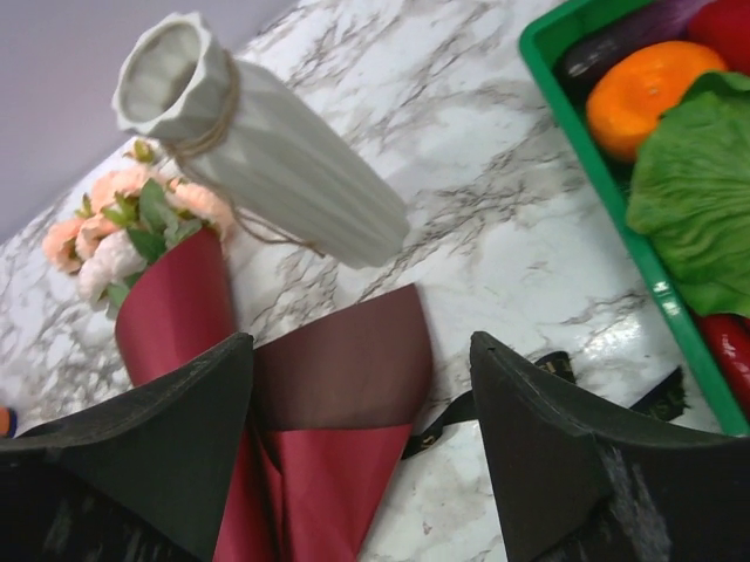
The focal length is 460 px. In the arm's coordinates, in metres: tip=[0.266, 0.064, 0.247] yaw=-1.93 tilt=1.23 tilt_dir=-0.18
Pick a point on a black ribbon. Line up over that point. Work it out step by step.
Black ribbon: at (662, 403)
Spot straight below the gripper: (510, 393)
Error right in the image ≈ 0.099 m
Error up in the image ≈ -0.012 m
Image right, in the arm's axes = (cos(yaw), sin(yaw)) = (cos(-1.93), sin(-1.93)) = (-0.352, -0.936)
Image up, in the arm's axes = (-sin(yaw), cos(yaw)) = (0.936, -0.352)
Move = error right × image right + error up × image up = 0.099 × (-0.352, -0.936) + (-0.012) × (0.936, -0.352) = (-0.046, -0.088) m
New position = tip + move = (0.266, 0.064) + (-0.046, -0.088) = (0.220, -0.024) m
Length of the move = √((-0.046)² + (-0.088)²) = 0.099 m
Lined up before moving (within 0.02 m)? 0.099 ≥ 0.02, so no
